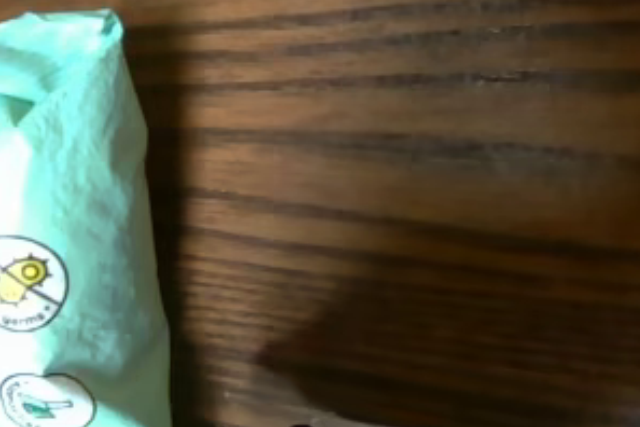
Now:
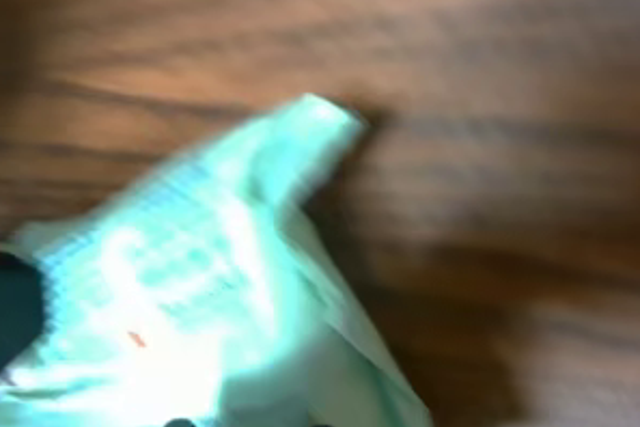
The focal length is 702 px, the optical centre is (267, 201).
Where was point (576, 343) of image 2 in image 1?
out of view
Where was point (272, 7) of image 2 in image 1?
out of view
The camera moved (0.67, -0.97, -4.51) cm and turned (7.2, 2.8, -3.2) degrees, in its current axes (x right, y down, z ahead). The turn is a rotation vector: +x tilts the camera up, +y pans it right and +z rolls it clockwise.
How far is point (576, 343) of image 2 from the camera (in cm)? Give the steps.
In image 1: out of view, so can't triangulate
Depth by eye ≈ 11.3 cm
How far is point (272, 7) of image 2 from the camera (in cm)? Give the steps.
In image 1: out of view, so can't triangulate
Depth by eye ≈ 12.5 cm
